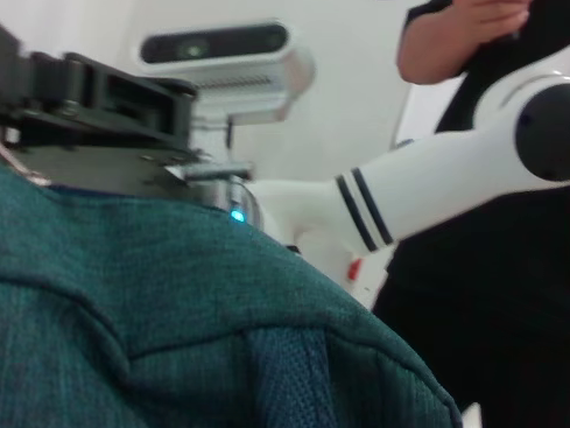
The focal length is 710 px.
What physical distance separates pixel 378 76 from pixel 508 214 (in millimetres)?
748

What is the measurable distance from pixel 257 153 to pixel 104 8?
0.443 meters

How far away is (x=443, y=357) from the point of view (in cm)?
104.0

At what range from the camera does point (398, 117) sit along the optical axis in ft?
5.233

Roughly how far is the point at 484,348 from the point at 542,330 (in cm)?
9.2

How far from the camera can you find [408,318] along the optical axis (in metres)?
1.065

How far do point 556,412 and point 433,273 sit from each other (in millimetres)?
231

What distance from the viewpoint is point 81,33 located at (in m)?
1.204

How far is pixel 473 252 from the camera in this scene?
94.9cm

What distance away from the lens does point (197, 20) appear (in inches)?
59.39

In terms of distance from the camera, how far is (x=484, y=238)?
93.4 cm

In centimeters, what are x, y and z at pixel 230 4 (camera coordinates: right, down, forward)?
(-11.8, -45.3, 152.0)

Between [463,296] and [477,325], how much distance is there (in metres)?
0.045

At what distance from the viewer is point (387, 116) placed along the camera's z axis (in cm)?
159.4

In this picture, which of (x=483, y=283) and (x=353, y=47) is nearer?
(x=483, y=283)

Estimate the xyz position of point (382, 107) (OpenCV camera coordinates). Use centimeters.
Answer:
(21.8, -23.7, 159.1)

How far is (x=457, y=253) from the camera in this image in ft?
3.171

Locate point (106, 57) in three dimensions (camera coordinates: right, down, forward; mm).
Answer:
(-358, -314, 1412)

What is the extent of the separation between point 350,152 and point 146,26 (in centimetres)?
51.9
